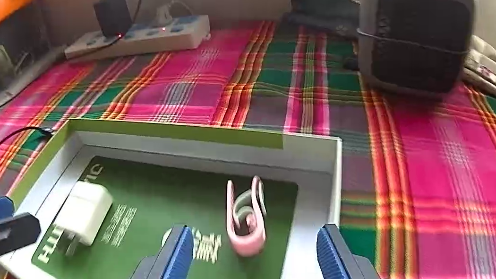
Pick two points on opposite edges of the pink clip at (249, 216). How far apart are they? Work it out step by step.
Actual size ≈ 2.3 cm
Edges: (226, 216), (264, 216)
Size in pixels = 264 - 226 = 38 px
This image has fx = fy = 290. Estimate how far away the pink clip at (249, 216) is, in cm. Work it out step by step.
Distance from the camera = focal length × actual size / size in pixels = 290 × 2.3 / 38 = 17.6 cm
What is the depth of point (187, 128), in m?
0.208
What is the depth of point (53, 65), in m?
0.447
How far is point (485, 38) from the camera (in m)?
0.345
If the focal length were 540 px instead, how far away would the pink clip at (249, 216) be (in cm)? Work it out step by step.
Distance from the camera = focal length × actual size / size in pixels = 540 × 2.3 / 38 = 32.7 cm
